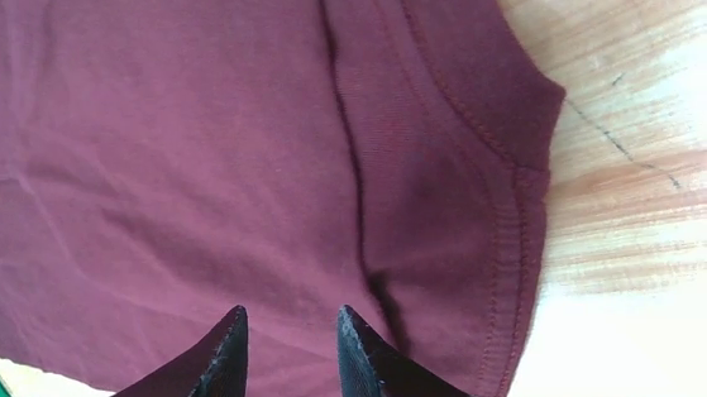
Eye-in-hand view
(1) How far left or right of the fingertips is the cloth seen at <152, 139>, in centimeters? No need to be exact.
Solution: 6 to the left
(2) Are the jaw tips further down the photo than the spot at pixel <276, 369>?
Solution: no
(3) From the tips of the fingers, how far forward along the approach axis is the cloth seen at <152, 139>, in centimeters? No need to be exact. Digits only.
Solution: 8
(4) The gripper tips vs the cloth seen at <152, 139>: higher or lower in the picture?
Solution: lower
